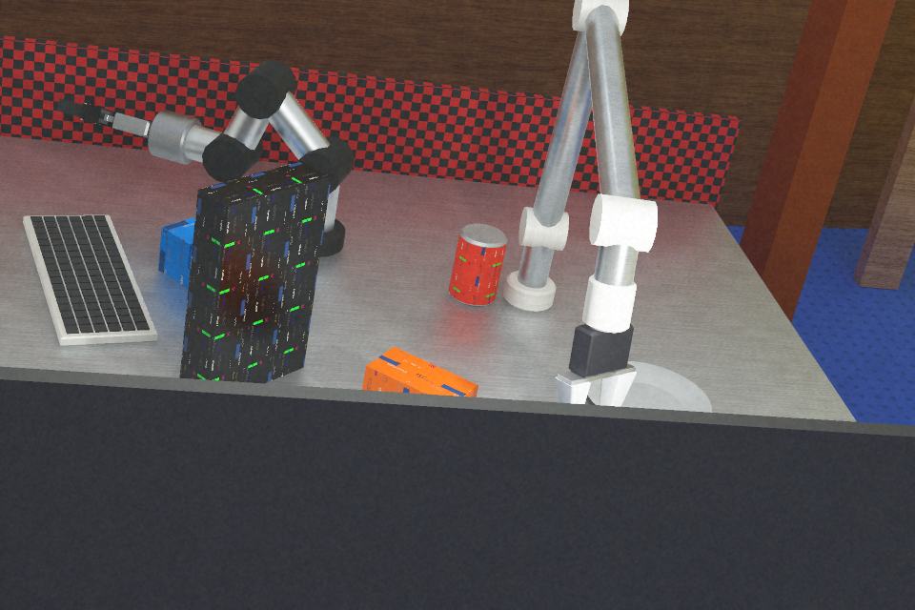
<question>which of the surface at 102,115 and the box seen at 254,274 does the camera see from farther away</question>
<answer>The surface at 102,115</answer>
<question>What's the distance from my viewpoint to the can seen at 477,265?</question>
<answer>Roughly 7.3 feet</answer>
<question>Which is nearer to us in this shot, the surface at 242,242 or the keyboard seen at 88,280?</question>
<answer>The surface at 242,242</answer>
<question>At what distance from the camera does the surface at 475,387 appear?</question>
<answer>Roughly 6.3 feet</answer>
